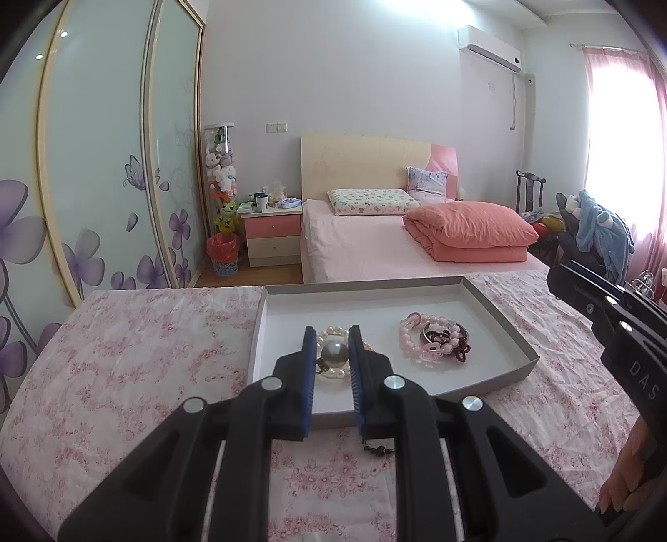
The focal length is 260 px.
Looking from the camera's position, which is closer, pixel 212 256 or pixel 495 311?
pixel 495 311

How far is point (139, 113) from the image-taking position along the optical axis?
0.867 metres

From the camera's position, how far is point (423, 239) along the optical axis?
4.485 ft

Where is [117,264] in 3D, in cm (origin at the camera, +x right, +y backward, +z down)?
(-98.6, -86.8, -3.3)

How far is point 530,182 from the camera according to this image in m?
1.917

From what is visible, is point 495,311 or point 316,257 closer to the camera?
point 495,311

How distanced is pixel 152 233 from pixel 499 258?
1938 millimetres

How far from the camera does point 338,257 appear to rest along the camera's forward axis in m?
1.220

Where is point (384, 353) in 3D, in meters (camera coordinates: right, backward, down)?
(0.063, -0.290, 0.097)

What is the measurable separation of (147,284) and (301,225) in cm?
117.9

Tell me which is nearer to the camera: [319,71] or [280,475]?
[280,475]

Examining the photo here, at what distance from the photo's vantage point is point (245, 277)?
6.198 feet

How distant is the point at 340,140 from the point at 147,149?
1.480 m

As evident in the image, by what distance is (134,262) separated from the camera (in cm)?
102.0

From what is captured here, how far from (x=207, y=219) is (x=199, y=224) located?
0.177 metres

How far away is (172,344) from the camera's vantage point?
286mm

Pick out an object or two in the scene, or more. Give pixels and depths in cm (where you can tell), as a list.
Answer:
- pink bead bracelet [406, 340]
- nightstand [273, 233]: 191.0 cm
- bed [375, 249]: 129.9 cm
- pink floral cloth [124, 355]: 25.1 cm
- white pearl bracelet [333, 374]
- grey-rimmed white tray [517, 346]: 25.9 cm

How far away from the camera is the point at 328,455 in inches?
7.08
